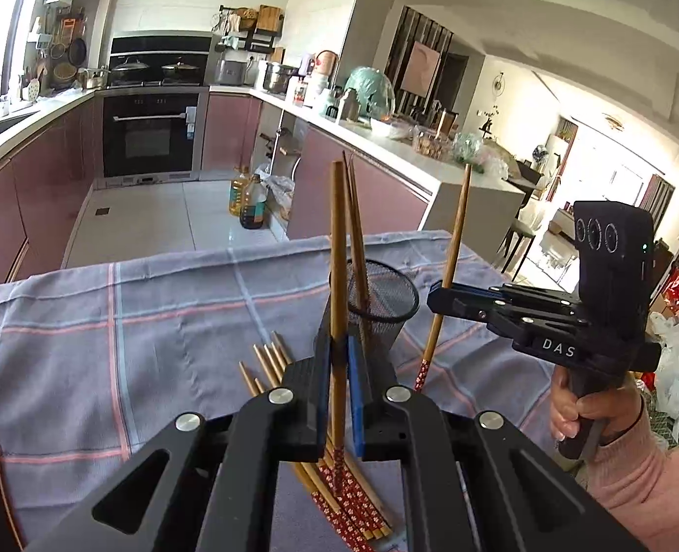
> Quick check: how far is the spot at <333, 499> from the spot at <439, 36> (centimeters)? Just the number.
446.8
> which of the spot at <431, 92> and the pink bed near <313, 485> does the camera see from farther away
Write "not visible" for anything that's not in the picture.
not visible
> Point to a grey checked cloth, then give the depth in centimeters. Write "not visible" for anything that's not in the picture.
<89, 335>, 23.7 cm
